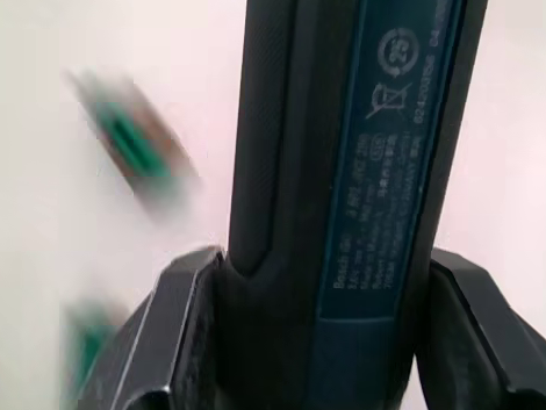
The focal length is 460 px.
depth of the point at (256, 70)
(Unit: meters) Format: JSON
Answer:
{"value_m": 0.066}
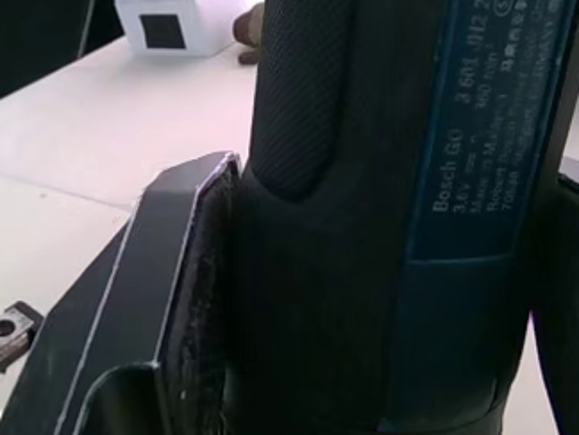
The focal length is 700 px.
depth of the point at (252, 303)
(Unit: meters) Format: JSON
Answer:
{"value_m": 0.081}
